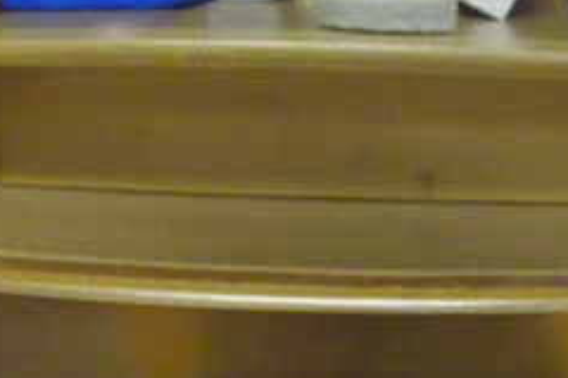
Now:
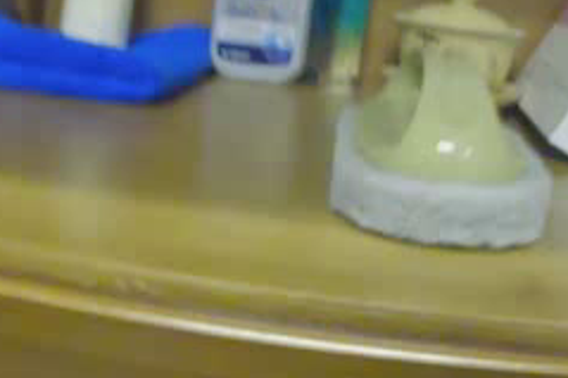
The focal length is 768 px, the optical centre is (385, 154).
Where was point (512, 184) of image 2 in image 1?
[434, 3]
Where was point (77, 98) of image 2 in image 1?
[119, 11]
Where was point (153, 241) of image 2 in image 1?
[222, 38]
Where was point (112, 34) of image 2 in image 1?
out of view
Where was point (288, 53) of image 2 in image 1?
out of view
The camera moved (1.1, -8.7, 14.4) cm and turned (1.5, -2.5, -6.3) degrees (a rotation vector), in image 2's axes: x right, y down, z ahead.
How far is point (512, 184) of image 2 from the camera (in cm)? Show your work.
Same point in image 1: (434, 3)
Lens distortion: too large to triangulate
Estimated depth ~ 23.0 cm
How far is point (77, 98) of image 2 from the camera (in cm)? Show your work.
Same point in image 1: (119, 11)
Lens distortion: too large to triangulate
Estimated depth ~ 36.7 cm
